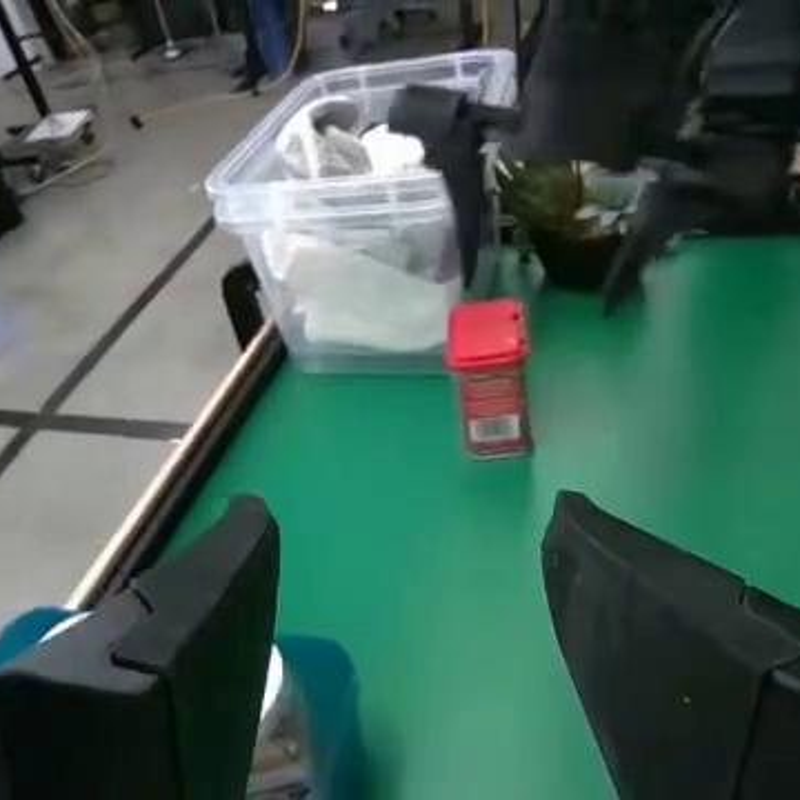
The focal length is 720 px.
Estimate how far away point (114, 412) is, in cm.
213.4
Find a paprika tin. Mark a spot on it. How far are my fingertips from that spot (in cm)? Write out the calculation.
Where the fingertips would meet: pixel (409, 533), depth: about 11.0 cm
Paprika tin: pixel (485, 356), depth: about 43.8 cm
Forward = object depth - fingertip depth = 43.8 - 11.0 = 32.8 cm
Right of the fingertips: about 7.7 cm
Down from the fingertips: about -5.0 cm
Total distance = sqrt(forward^2 + right^2 + down^2) = sqrt(32.8^2 + 7.7^2 + (-5.0)^2) = 34.1 cm
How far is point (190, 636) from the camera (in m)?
0.064
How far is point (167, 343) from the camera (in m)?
2.394
